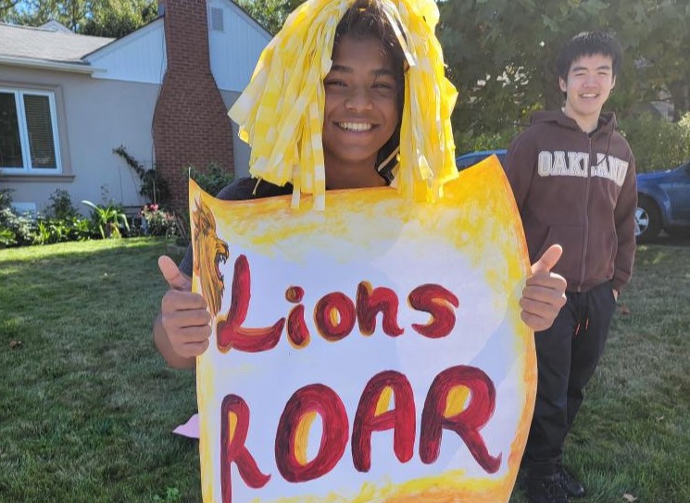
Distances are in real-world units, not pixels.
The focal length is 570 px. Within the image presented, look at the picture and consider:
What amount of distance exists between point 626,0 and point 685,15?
67 cm

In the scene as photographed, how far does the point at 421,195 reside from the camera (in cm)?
120

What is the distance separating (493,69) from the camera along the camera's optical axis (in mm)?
6172

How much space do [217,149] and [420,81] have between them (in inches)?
432

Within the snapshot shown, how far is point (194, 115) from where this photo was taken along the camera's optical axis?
37.1ft

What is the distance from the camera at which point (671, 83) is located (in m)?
9.52

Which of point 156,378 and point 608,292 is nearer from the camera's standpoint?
point 608,292

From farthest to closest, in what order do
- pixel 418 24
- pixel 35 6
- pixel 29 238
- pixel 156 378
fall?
pixel 35 6, pixel 29 238, pixel 156 378, pixel 418 24

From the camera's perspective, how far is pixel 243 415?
1.15 m

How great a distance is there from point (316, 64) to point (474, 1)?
4941 mm

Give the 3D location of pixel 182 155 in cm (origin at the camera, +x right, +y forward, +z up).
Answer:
(-323, 1128, 192)

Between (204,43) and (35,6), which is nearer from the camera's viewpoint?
(204,43)

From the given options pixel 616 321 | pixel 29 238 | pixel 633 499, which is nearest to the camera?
pixel 633 499

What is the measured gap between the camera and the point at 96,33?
76.9ft

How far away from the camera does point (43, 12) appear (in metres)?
25.8

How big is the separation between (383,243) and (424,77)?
35 cm

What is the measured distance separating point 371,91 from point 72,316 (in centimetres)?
469

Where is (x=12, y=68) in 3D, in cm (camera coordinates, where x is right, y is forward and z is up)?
(-576, 980, 318)

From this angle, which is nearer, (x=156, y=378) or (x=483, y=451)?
(x=483, y=451)

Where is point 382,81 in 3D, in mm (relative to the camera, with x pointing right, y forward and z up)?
(81, 1236, 373)

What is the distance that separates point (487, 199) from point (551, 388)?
1415mm

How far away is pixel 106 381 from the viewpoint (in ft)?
12.1

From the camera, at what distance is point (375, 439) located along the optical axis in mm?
1195
